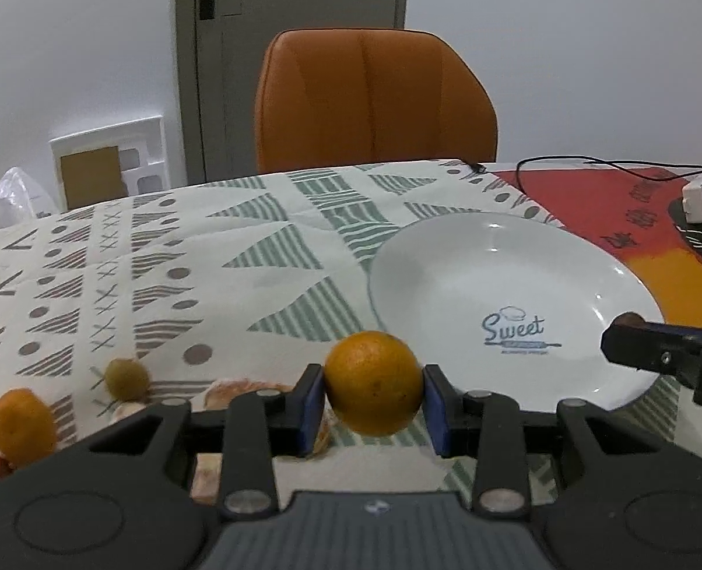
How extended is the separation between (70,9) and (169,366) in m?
1.568

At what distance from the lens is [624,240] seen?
1.349 ft

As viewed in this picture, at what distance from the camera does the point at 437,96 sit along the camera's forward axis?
0.768 metres

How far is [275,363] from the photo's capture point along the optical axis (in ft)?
0.835

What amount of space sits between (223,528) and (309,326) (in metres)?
0.228

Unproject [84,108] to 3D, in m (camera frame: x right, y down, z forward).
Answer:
(-0.997, -0.638, 1.286)

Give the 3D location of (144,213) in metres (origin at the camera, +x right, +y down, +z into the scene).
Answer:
(-0.214, -0.072, 0.408)

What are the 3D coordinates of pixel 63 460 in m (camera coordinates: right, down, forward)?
(-0.053, 0.032, 0.062)

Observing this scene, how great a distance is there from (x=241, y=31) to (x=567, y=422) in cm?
164.6

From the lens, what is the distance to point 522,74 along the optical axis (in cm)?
103.6

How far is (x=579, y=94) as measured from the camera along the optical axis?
87.4 cm

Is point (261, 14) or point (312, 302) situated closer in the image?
point (312, 302)

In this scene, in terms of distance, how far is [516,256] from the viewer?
33.3 centimetres

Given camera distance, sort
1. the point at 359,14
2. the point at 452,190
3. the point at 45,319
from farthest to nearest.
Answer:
the point at 359,14 > the point at 452,190 > the point at 45,319

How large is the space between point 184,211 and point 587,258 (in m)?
0.372

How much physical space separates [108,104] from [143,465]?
5.477ft

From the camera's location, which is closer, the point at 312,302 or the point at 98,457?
the point at 98,457

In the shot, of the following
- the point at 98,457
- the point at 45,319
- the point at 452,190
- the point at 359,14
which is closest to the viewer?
the point at 98,457

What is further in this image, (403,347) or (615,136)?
(615,136)

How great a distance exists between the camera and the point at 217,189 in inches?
17.77

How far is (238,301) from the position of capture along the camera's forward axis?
29.9 centimetres

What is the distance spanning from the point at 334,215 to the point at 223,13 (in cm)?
134.6

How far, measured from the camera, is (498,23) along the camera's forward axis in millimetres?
1056
